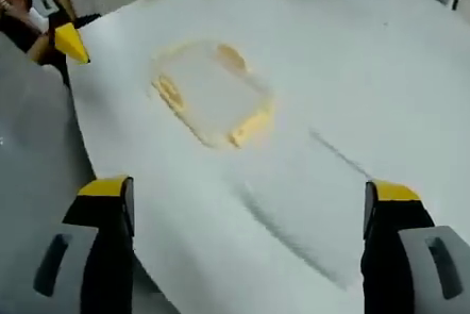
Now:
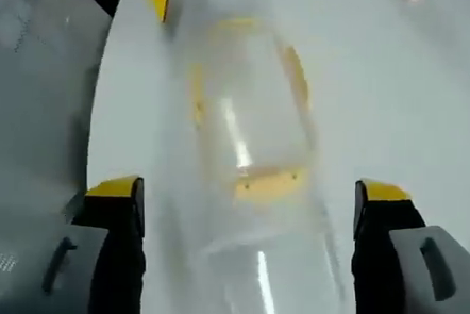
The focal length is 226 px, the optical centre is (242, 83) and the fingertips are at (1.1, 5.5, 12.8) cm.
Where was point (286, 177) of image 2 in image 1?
[262, 113]
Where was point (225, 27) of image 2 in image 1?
[162, 55]
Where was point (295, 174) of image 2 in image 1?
[266, 108]
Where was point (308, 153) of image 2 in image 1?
[265, 97]
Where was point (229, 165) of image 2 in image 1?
[215, 128]
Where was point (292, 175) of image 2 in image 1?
[265, 109]
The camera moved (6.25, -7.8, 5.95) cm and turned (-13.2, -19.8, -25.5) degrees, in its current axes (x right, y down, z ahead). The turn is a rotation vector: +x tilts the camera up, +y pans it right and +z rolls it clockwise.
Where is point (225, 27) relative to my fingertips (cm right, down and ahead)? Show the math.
In image 1: (162, 55)
Lens distortion: small
With the camera's turn undone = (162, 55) rotated by (13.2, 19.8, 25.5) degrees = (270, -12)
Disparity in x = 270 - 225 = 45 px
Pixels from centre = 270 - 242 = 28 px
Depth = (focal length * move right - pixels from centre * move ahead) / disparity = (226 * 6.25 - 28 * 5.95) / 45 = (1412.5 - 166.6) / 45 = 1245.9 / 45 = 27.7 cm
Right of the camera ≈ -2.1 cm
Down from the camera ≈ -7.0 cm
Offset = (right, down, depth) - fingertips = (-2.1, -7.0, 27.7) - (1.1, 5.5, 12.8) = (-3.2, -12.5, 14.9) cm
Between the fingers? no
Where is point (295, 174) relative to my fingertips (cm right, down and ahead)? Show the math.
In image 1: (266, 108)
Lens distortion: small
With the camera's turn undone = (266, 108) rotated by (13.2, 19.8, 25.5) degrees = (346, 84)
Disparity in y = 84 - 174 = -90 px
Pixels from centre = 84 - 83 = 1 px
Depth = (focal length * move down - pixels from centre * move ahead) / disparity = (226 * (-7.8) - 1 * 5.95) / (-90) = (-1762.8 - 5.95) / (-90) = -1768.75 / (-90) = 19.7 cm
Right of the camera ≈ 4.9 cm
Down from the camera ≈ 8.6 cm
Offset = (right, down, depth) - fingertips = (4.9, 8.6, 19.7) - (1.1, 5.5, 12.8) = (3.8, 3.1, 6.9) cm
Between the fingers? no
